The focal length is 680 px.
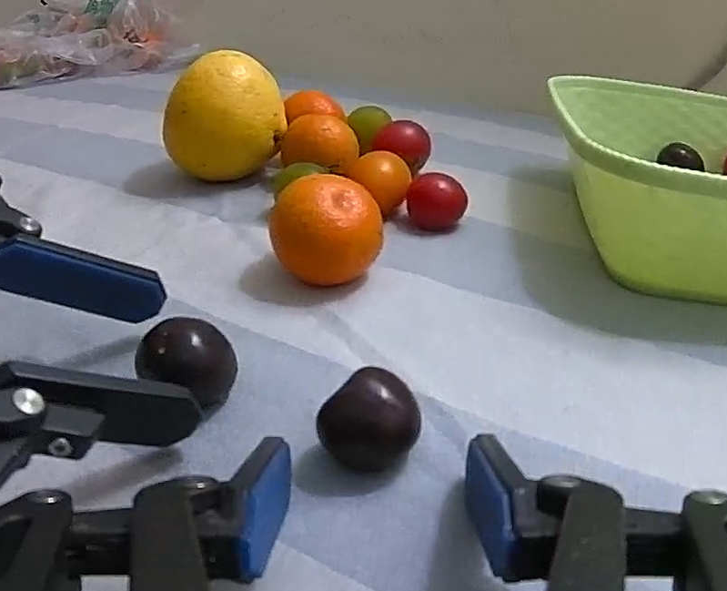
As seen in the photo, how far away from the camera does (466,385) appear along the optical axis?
0.615ft

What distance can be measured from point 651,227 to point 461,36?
13.35 inches

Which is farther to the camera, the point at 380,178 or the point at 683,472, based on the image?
the point at 380,178

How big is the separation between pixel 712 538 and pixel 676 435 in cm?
10.2

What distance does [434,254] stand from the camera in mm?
258

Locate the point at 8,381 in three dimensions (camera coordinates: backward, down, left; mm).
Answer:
(-122, 17, 71)

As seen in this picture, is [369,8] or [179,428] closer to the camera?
[179,428]

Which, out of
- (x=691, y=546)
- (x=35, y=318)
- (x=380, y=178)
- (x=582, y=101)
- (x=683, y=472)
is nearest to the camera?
(x=691, y=546)

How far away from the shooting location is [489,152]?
15.23 inches

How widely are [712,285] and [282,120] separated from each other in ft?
0.687

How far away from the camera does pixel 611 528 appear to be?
7.8cm

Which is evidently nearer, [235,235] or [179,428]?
[179,428]

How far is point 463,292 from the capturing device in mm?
233

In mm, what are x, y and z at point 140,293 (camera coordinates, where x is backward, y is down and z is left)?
(-185, -1, 63)

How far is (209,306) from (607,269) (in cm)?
14.5

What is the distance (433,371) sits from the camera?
7.61 inches

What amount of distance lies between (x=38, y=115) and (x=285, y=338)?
376 mm

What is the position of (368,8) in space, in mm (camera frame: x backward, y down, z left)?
(-530, -238, -3)

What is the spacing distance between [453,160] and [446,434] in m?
0.224

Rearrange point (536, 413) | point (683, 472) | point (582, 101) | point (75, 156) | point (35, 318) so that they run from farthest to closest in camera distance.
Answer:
1. point (75, 156)
2. point (582, 101)
3. point (35, 318)
4. point (536, 413)
5. point (683, 472)

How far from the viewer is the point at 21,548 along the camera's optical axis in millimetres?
69

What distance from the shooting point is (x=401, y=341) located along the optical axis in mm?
206

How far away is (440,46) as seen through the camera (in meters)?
0.514
